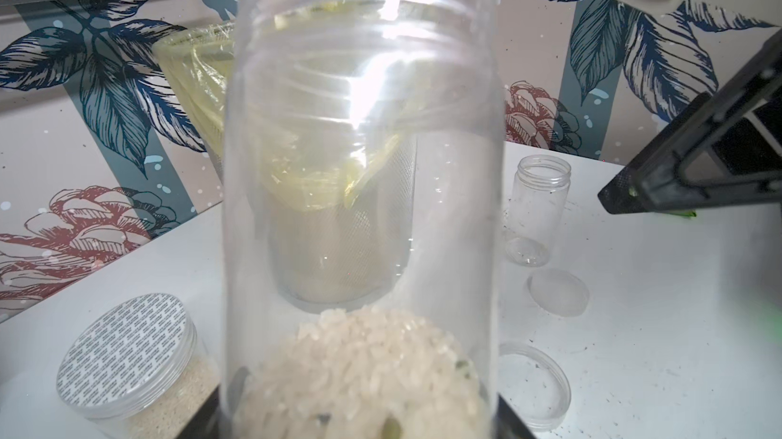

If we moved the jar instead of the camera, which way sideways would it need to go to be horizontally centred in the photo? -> Left
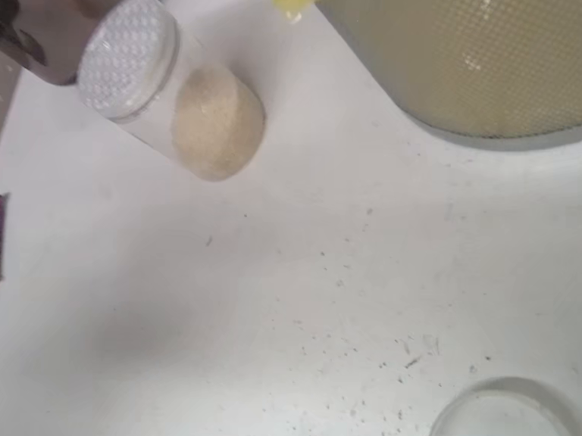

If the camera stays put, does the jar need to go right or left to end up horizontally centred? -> Right
